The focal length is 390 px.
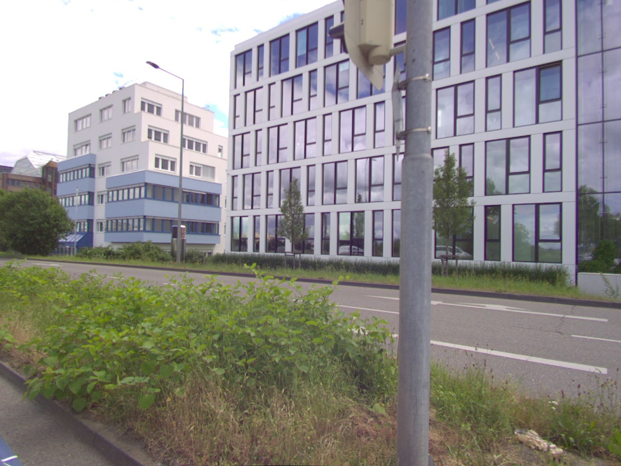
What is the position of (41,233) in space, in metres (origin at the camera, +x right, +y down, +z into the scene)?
(-23.52, 0.04, 32.42)

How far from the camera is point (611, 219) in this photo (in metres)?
22.1

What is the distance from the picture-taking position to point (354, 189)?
2677 cm

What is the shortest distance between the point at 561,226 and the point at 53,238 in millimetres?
36994

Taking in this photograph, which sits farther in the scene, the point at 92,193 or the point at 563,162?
the point at 92,193

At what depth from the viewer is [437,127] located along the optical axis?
6.48ft

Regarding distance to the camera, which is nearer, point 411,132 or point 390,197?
point 411,132

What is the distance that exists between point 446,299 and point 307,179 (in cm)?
2038

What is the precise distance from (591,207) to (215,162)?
41.8 metres

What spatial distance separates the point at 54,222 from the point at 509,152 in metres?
34.7

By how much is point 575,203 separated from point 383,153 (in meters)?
10.6

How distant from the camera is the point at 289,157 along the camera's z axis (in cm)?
2997

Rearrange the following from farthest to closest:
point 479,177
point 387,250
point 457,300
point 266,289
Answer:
point 387,250 > point 479,177 > point 266,289 > point 457,300

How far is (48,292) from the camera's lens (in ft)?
23.4

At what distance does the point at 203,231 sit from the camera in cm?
5372

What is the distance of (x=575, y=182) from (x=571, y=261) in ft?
12.3

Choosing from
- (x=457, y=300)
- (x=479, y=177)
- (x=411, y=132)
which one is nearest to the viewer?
(x=411, y=132)

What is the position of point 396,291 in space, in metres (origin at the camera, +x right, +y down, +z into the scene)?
(2.53, 1.68, 11.67)

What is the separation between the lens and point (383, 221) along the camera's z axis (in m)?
25.3

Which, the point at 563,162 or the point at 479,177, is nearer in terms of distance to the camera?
the point at 563,162

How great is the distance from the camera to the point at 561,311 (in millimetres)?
8493

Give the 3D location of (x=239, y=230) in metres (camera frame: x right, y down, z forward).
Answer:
(-6.14, -0.22, 33.07)

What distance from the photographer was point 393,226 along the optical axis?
25185 mm
